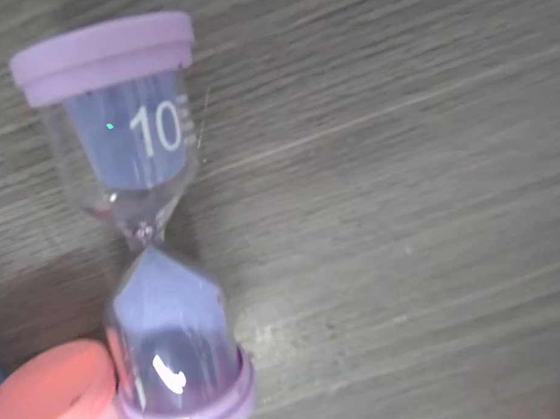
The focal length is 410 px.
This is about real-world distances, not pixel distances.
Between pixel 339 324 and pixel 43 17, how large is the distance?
139 millimetres

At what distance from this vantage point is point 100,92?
8.9 cm

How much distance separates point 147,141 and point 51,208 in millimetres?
52

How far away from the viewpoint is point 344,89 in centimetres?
14.1

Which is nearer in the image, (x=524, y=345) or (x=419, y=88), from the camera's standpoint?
(x=419, y=88)

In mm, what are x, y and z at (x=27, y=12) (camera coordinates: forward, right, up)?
(109, -73, 54)

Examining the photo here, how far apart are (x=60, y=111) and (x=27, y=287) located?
6.8 centimetres

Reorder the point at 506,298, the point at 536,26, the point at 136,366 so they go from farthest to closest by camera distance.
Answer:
the point at 506,298
the point at 536,26
the point at 136,366

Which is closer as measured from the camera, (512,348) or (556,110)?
(556,110)

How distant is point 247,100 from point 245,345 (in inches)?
3.25

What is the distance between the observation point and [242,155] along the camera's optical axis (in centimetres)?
13.7

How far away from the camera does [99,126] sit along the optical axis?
91 millimetres

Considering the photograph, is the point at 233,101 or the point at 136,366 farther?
the point at 233,101

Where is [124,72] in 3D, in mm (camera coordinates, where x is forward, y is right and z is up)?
(89, -36, 29)

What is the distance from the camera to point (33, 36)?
0.111m

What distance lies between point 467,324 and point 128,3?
0.161 metres

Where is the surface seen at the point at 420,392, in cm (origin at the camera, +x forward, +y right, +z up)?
(17.8, 5.4, -7.0)

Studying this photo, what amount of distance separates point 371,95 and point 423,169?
3.1 centimetres

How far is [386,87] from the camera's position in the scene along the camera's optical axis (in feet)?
0.476

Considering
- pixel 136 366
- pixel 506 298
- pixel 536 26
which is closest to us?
pixel 136 366

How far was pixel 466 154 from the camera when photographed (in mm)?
158

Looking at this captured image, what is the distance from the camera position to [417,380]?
0.176 m

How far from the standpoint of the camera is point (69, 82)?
3.39 inches
